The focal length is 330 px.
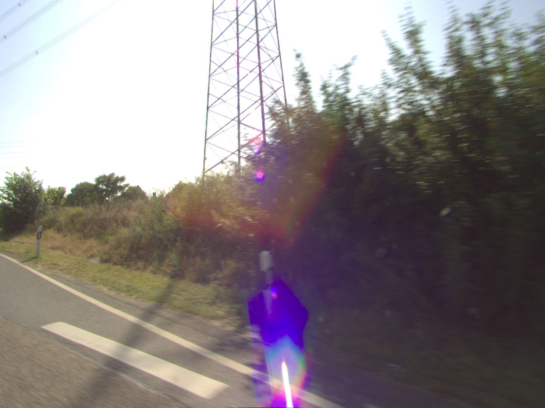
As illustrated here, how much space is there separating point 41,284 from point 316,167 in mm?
6327

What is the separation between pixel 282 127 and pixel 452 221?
113 inches

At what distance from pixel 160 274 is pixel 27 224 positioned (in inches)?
768

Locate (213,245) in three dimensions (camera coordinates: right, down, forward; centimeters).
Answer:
(-166, 111, 931)

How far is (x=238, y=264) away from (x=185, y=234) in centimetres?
390

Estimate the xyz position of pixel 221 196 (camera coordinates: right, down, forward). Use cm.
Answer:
(-162, -22, 1052)

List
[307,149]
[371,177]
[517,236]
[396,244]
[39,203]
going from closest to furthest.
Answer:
[517,236] → [371,177] → [396,244] → [307,149] → [39,203]

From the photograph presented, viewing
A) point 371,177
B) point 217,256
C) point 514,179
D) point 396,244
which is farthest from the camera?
point 217,256

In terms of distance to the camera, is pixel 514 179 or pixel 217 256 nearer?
pixel 514 179

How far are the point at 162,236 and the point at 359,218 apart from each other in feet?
22.2

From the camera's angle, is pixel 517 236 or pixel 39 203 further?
pixel 39 203

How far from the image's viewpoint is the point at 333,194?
5753mm

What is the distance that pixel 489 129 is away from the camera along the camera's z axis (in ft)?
15.1

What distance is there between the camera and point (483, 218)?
4.34 m

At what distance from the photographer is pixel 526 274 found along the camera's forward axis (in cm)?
401

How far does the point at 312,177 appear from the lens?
4915 millimetres

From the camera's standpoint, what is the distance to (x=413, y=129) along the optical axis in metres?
5.27

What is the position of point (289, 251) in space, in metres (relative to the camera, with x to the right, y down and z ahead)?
(0.28, 0.77, 5.66)

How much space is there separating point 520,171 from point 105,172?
282 feet

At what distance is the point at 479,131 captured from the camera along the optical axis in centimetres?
465

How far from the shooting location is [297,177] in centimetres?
559

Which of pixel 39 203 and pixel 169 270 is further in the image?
pixel 39 203

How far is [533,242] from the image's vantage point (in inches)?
150
